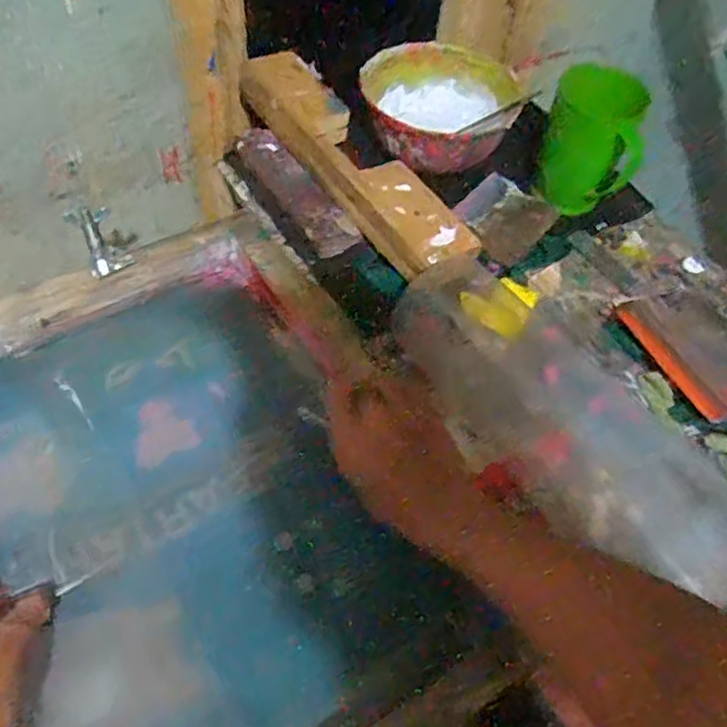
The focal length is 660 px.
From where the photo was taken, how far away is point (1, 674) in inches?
14.04

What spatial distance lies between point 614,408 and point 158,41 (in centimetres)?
52.2

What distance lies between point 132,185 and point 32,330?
8.57 inches

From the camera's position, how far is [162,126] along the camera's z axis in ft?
2.195

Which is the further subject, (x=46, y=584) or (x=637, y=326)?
(x=637, y=326)

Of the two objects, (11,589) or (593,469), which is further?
(593,469)

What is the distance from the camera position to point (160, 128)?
2.195 feet

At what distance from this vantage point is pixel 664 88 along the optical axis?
3.348 ft

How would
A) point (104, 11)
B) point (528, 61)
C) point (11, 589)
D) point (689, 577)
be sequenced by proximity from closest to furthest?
1. point (11, 589)
2. point (689, 577)
3. point (104, 11)
4. point (528, 61)

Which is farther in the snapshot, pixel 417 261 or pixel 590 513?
pixel 417 261

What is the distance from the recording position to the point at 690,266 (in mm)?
703

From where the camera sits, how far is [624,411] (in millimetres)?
550

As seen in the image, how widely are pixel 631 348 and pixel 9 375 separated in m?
0.544

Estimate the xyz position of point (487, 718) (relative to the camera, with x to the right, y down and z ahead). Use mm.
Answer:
(82, 235, 435)

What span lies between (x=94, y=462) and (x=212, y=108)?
0.385 meters

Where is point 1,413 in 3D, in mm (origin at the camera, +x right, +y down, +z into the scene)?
(-290, 40, 527)

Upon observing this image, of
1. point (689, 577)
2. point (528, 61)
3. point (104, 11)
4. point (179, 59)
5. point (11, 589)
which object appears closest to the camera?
point (11, 589)

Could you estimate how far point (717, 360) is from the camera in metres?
0.583

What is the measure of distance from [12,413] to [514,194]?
1.711ft

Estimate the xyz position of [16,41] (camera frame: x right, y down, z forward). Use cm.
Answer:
(-28.4, -26.4, 53.8)

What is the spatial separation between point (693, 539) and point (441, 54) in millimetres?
575

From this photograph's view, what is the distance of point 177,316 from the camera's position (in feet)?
1.946

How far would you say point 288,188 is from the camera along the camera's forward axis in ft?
2.286
